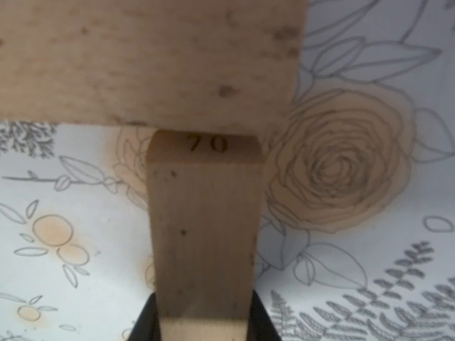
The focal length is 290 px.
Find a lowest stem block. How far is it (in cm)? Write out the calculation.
Position in the image: (194, 278)
Opposite edges: (153, 254), (254, 257)
Size in pixels = √((254 − 153)² + (257 − 254)²) = 101 px
True size ≈ 2.5 cm
Depth = focal length × true size / size in pixels = 290 × 2.5 / 101 = 7.2 cm
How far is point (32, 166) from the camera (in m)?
0.079
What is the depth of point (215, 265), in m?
0.072
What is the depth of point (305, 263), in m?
0.089
